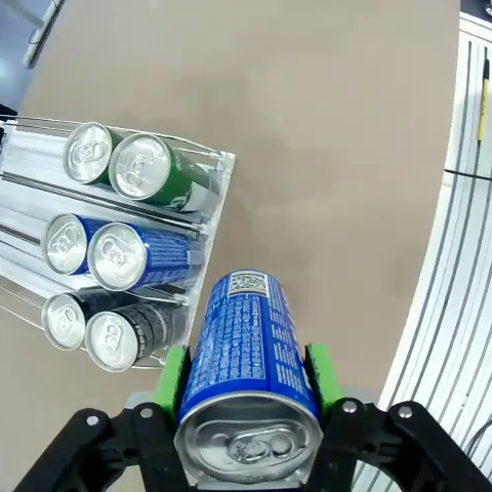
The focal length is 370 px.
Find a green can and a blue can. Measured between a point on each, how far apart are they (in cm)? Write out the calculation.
Green can: pixel (151, 173), depth ≈ 26.9 cm
Blue can: pixel (249, 429), depth ≈ 10.3 cm
Offset in the image plane ≈ 13.4 cm
Depth offset = 26.9 − 10.3 = 16.6 cm
Distance = √(offset in the image plane² + depth offset²) = √(13.4² + 16.6²) = 21.3 cm
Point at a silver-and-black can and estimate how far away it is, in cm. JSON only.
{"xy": [67, 313], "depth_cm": 30.2}
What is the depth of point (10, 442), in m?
0.472
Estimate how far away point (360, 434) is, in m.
0.092
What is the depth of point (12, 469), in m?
0.474
